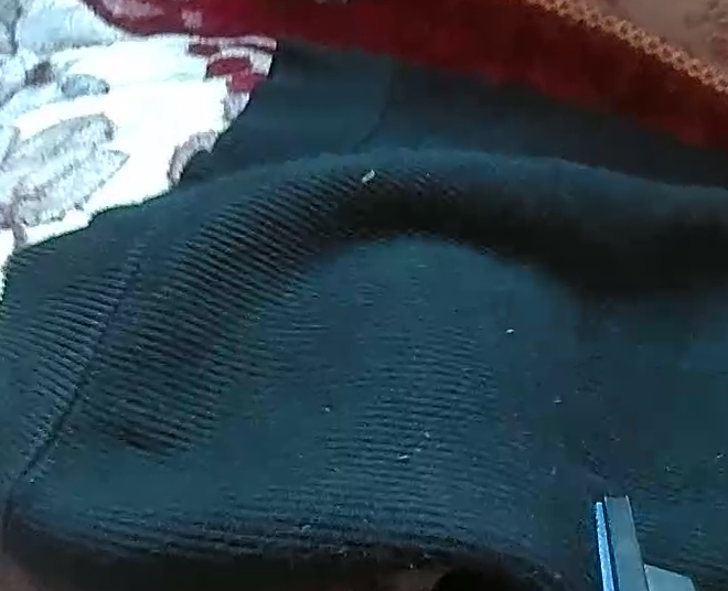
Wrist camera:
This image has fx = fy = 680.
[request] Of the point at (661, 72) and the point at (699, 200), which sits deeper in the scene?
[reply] The point at (661, 72).
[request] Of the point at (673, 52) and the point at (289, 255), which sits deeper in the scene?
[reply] The point at (673, 52).
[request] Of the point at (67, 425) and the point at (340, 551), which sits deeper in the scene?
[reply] The point at (67, 425).
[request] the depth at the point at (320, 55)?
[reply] Around 29.9 centimeters.
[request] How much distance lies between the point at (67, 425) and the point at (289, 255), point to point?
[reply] Around 6.1 centimeters.
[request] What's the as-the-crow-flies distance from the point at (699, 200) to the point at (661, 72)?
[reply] Around 15.8 centimeters.
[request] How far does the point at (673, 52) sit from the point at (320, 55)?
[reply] Around 17.3 centimeters.
